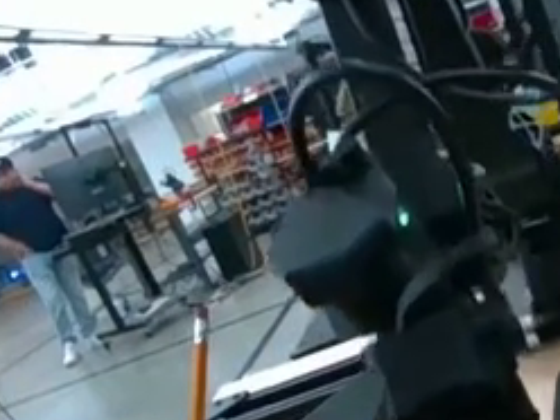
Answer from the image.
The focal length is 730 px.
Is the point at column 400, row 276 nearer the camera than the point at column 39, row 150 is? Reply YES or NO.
YES
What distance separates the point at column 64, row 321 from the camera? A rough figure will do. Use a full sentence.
Along the camera's viewing axis, the point at column 64, row 321 is 4.8 meters out.
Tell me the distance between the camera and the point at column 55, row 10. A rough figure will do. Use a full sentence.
The distance from the camera to the point at column 55, row 10 comes out to 4.8 meters.
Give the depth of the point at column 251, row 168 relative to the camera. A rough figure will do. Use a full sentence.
The point at column 251, row 168 lies at roughly 5.0 meters from the camera.
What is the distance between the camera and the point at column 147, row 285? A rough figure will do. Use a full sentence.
The point at column 147, row 285 sits 5.1 meters from the camera.
